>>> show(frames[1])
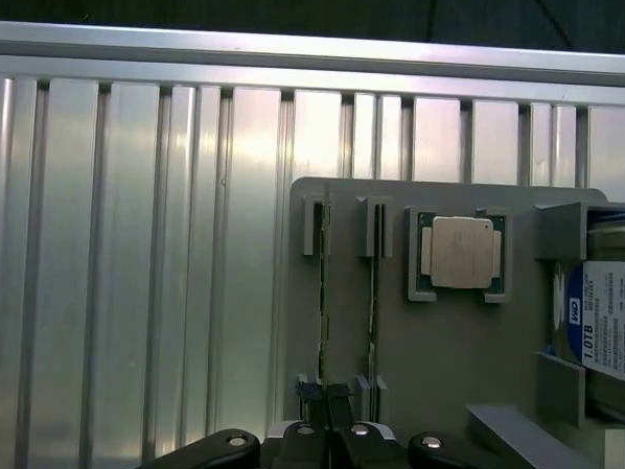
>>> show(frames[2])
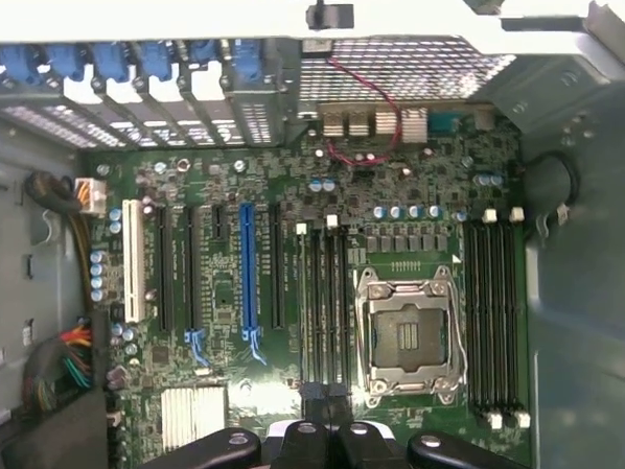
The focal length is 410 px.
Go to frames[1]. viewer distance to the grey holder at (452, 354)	260 millimetres
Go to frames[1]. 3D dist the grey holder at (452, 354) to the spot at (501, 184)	115 millimetres
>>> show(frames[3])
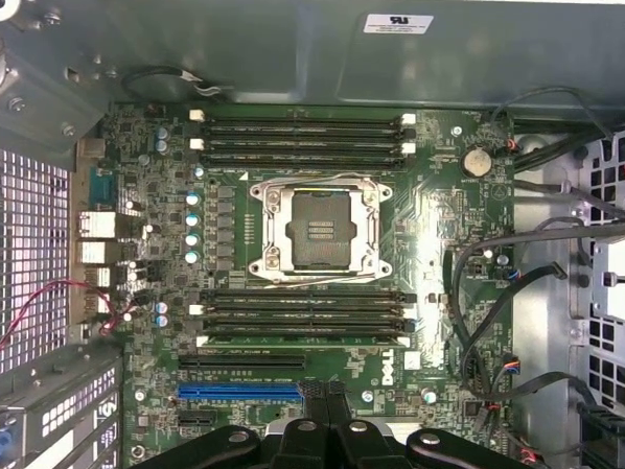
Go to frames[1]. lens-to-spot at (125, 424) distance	254 millimetres
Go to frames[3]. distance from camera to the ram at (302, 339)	300 millimetres
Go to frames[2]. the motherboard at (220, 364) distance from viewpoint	301 millimetres
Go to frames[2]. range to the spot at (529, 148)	307 millimetres
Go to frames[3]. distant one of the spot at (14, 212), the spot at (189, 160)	The spot at (189, 160)
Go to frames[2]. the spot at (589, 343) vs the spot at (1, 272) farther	The spot at (589, 343)
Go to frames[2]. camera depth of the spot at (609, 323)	237 millimetres
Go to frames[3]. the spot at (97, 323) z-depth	286 millimetres
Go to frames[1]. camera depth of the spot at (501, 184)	270 millimetres
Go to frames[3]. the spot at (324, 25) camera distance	200 millimetres
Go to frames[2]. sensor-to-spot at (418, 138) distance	285 millimetres
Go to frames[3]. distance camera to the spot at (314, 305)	300 millimetres
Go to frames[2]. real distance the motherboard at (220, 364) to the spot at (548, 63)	275 millimetres
